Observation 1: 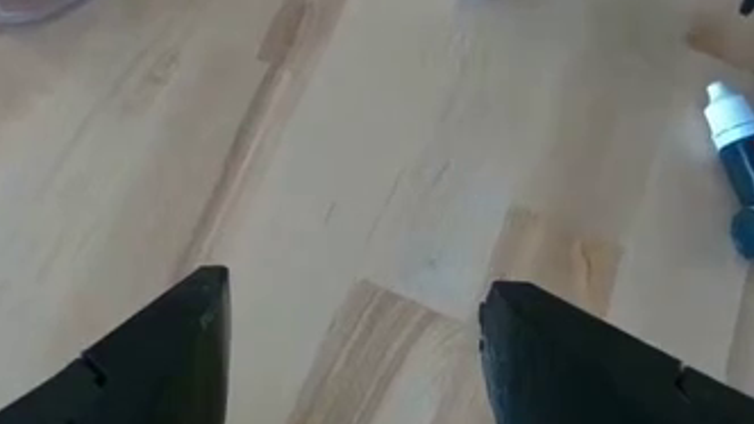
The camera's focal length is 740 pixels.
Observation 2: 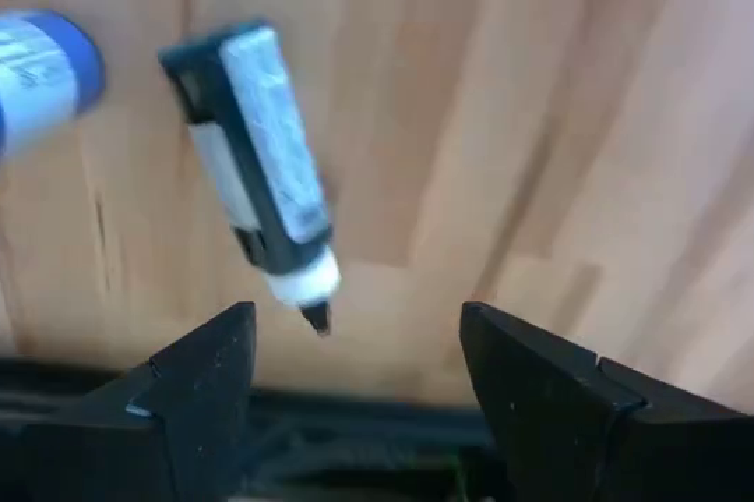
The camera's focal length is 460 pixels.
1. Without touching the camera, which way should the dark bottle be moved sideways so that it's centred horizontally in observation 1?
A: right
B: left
B
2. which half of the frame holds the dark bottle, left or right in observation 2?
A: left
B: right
A
